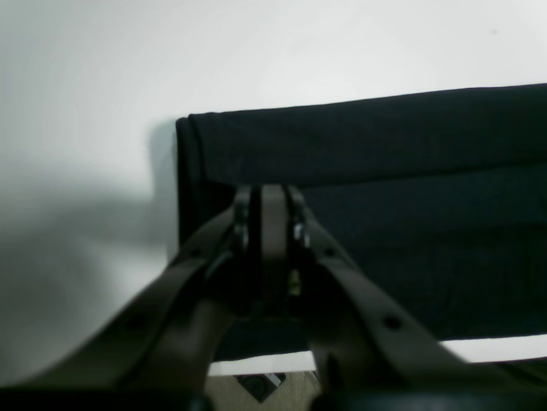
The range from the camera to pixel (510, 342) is twenty-two centimetres.
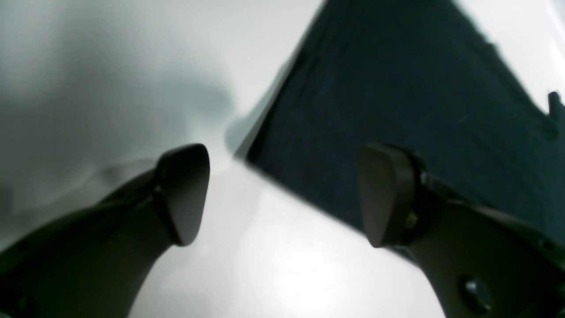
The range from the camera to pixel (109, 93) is fifteen centimetres.
